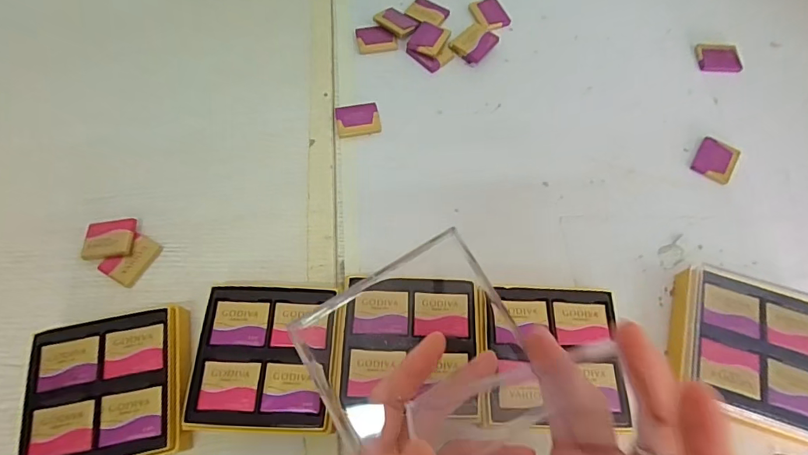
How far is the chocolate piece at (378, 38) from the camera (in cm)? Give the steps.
Endpoints: (356, 44), (397, 38)
True span ≈ 4.2 cm
Span in pixels = √((397 - 356)² + (44 - 38)²) = 41 px
Focal length ≈ 450 px
Distance = focal length × true span / span in pixels = 450 × 4.2 / 41 = 46.1 cm
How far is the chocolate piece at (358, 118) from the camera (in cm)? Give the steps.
Endpoints: (335, 123), (380, 117)
True span ≈ 4.1 cm
Span in pixels = √((380 - 335)² + (123 - 117)²) = 45 px
Distance = focal length × true span / span in pixels = 450 × 4.1 / 45 = 41.0 cm
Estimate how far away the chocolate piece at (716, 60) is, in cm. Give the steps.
Endpoints: (696, 57), (740, 59)
True span ≈ 4.5 cm
Span in pixels = √((740 - 696)² + (59 - 57)²) = 44 px
Distance = focal length × true span / span in pixels = 450 × 4.5 / 44 = 46.0 cm
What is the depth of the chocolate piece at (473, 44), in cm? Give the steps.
Endpoints: (462, 59), (491, 31)
True span ≈ 4.1 cm
Span in pixels = √((491 - 462)² + (59 - 31)²) = 40 px
Distance = focal length × true span / span in pixels = 450 × 4.1 / 40 = 46.1 cm
